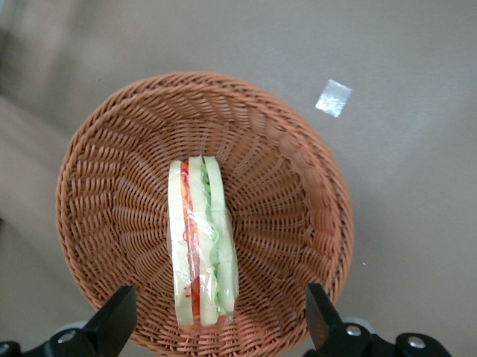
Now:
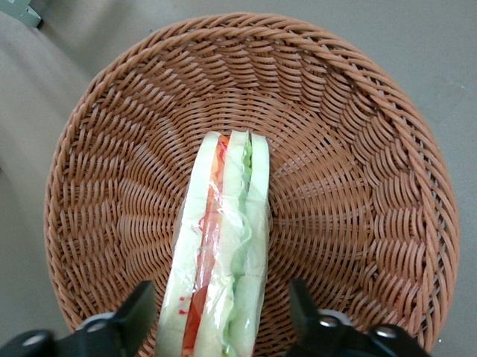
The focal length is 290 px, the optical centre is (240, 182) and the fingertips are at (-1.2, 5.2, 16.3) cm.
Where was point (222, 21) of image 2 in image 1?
[161, 81]
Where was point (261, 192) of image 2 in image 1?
[220, 202]
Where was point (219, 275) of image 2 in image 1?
[204, 268]
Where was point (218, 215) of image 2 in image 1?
[194, 226]
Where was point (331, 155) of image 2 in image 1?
[265, 158]
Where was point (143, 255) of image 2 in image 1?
[147, 259]
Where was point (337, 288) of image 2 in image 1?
[291, 248]
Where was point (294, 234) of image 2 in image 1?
[252, 219]
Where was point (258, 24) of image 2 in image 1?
[188, 80]
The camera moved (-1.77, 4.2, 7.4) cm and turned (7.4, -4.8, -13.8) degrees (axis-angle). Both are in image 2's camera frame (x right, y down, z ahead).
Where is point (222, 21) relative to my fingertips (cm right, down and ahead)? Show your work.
Same point in image 1: (161, 81)
Lens distortion: small
With the camera's turn undone = (161, 81) rotated by (-7.4, 4.8, 13.8) degrees = (209, 110)
Parallax in y = 110 − 21 = 89 px
Pixels from centre = 110 − 182 = -72 px
Depth = (focal length × move down − pixels from centre × move ahead) ÷ parallax = (290 × 4.2 − (-72) × 7.4) ÷ 89 = (1218 − (-532.8)) ÷ 89 = 1750.8 ÷ 89 = 19.7 cm
Right of the camera ≈ -1.3 cm
Down from the camera ≈ -11.1 cm
From the fingertips = (right, down, depth) − fingertips = (-1.3, -11.1, 19.7) − (-1.2, 5.2, 16.3) = (-0.1, -16.3, 3.4) cm
Between the fingers? no
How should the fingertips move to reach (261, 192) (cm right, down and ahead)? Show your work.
Same point in image 1: (220, 202)
Lens distortion: small
With the camera's turn undone = (220, 202) rotated by (-7.4, 4.8, 13.8) degrees = (235, 237)
Parallax in y = 237 − 192 = 45 px
Pixels from centre = 237 − 182 = 55 px
Depth = (focal length × move down − pixels from centre × move ahead) ÷ parallax = (290 × 4.2 − 55 × 7.4) ÷ 45 = (1218 − 407) ÷ 45 = 811 ÷ 45 = 18.0 cm
Right of the camera = (x − centre x) × depth ÷ focal length = (261 − 240) × 18.0 ÷ 290 = 1.3 cm
Down from the camera = (y − centre y) × depth ÷ focal length = (192 − 182) × 18.0 ÷ 290 = 0.6 cm
From the fingertips = (right, down, depth) − fingertips = (1.3, 0.6, 18.0) − (-1.2, 5.2, 16.3) = (2.5, -4.6, 1.7) cm
Between the fingers? no
